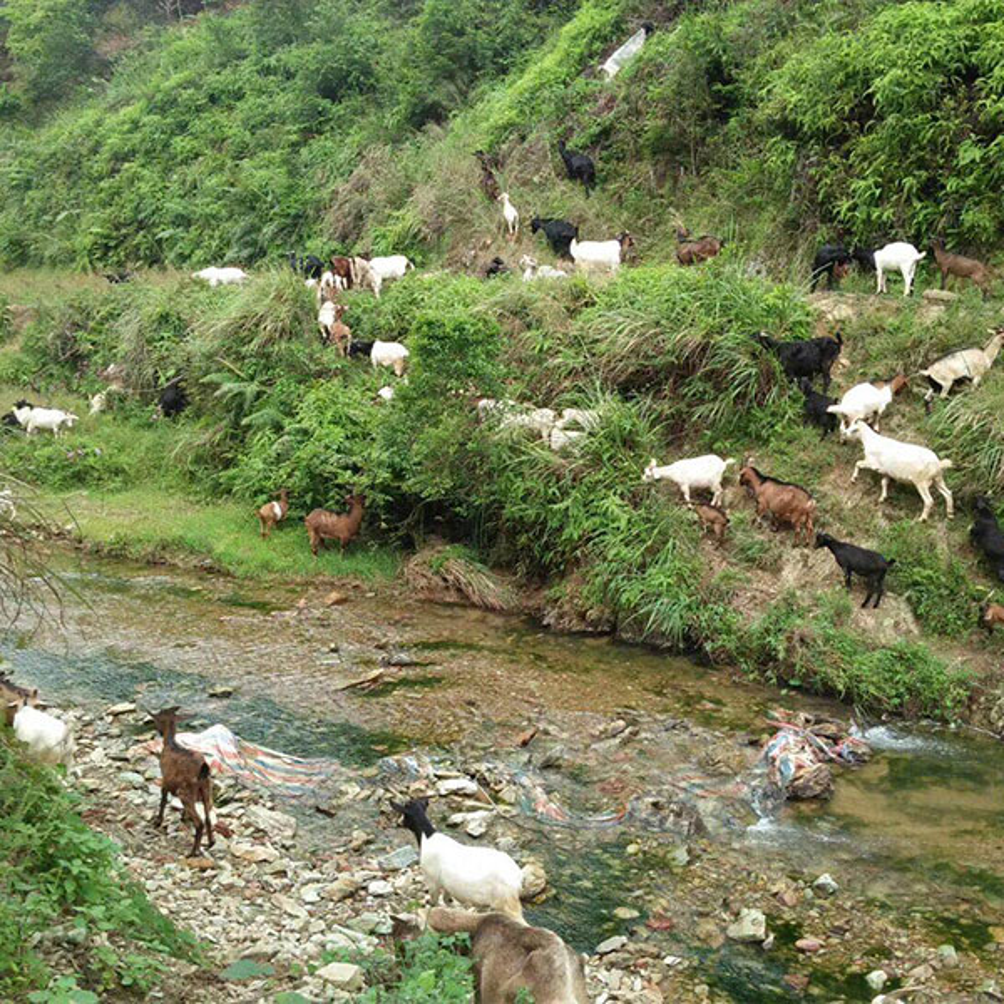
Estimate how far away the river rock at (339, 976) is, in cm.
585.2
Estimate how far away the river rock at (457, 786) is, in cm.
897.7
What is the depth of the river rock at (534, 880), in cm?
765.8
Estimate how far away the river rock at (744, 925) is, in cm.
718.4
